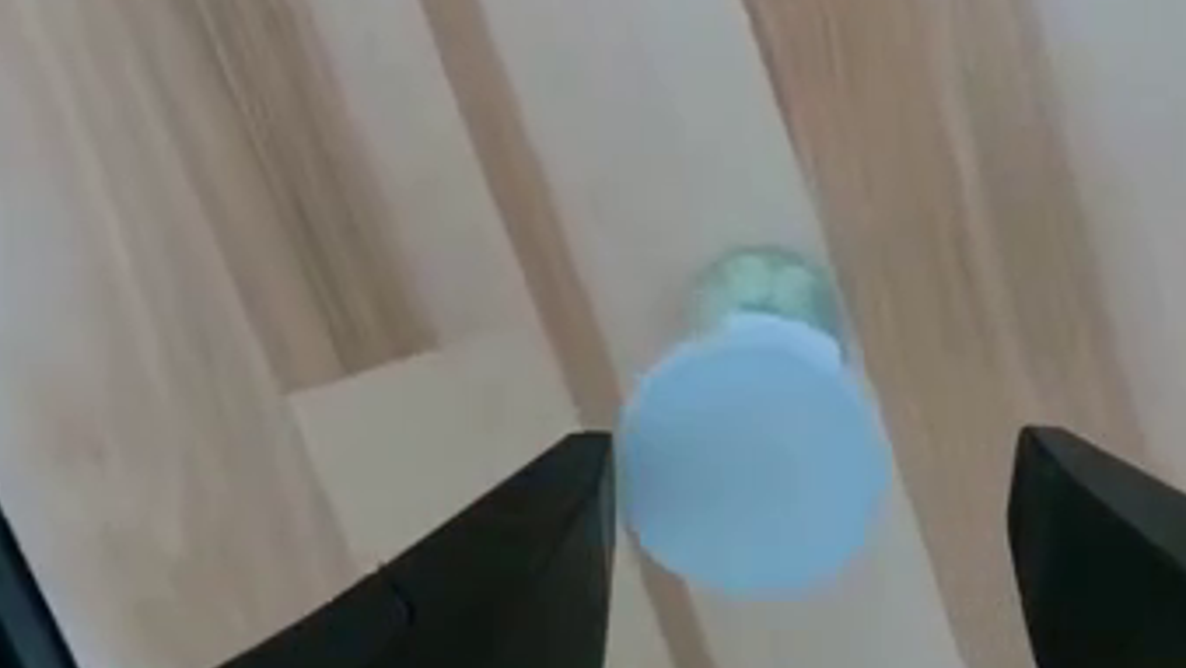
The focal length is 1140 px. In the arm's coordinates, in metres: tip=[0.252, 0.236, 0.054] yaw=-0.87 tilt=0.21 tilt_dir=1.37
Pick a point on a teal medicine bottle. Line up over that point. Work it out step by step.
Teal medicine bottle: pixel (750, 463)
Going straight down, the gripper lands at: (818, 477)
Gap right in the picture ≈ -0.007 m
Gap up in the picture ≈ 0.002 m
Picture right, in the arm's axes = (cos(yaw), sin(yaw)) = (cos(-0.87), sin(-0.87)) = (0.645, -0.764)
Picture up, in the arm's axes = (-sin(yaw), cos(yaw)) = (0.764, 0.645)
Move = gap right × picture right + gap up × picture up = -0.007 × (0.645, -0.764) + 0.002 × (0.764, 0.645) = (-0.003, 0.007) m
Goal = tip + move = (0.252, 0.236) + (-0.003, 0.007) = (0.249, 0.243) m
Distance to move = √((-0.003)² + 0.007²) = 0.008 m
Lined up before moving (within 0.02 m)? 0.008 < 0.02, so yes
